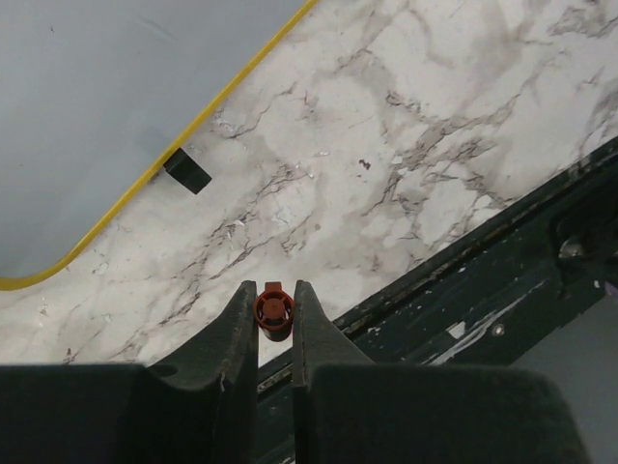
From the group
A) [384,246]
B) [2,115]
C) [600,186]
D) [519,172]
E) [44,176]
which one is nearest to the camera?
[2,115]

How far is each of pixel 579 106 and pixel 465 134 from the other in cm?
12.3

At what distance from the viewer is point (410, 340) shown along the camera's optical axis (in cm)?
33.6

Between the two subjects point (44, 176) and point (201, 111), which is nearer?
point (44, 176)

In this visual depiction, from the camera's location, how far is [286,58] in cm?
24.7

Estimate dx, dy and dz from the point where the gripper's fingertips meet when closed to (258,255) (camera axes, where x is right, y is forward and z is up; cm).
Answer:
(-2.2, 12.0, 0.5)

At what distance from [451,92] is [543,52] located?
0.09 m

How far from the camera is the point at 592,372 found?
0.45m

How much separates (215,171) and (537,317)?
1.064 ft

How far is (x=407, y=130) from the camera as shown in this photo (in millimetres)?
293

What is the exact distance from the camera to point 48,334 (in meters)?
0.23

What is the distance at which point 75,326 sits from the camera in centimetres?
23.3

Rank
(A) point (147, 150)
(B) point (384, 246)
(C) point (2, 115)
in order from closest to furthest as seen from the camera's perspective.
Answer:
(C) point (2, 115) → (A) point (147, 150) → (B) point (384, 246)

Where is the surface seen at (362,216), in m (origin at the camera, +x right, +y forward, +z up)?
(0.037, 0.293, 0.011)

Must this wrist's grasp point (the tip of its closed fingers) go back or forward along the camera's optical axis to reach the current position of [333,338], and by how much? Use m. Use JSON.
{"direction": "back", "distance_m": 0.057}

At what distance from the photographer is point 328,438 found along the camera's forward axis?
0.04 m

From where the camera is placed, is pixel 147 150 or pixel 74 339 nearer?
pixel 147 150

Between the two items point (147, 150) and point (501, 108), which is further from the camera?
point (501, 108)

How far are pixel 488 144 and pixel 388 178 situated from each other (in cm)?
9.2

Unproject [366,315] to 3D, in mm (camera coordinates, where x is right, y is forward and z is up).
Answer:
(43, 314, -63)

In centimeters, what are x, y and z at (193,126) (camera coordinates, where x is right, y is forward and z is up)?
(-5.7, 20.6, 5.2)

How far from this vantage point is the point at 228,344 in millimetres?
87

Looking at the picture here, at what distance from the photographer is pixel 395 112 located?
0.28m

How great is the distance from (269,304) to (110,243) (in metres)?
0.15

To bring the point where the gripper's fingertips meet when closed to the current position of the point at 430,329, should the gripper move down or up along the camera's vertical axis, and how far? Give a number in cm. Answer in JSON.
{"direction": "down", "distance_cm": 5.9}

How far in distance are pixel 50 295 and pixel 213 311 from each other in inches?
3.64

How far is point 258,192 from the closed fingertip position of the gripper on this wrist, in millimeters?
121
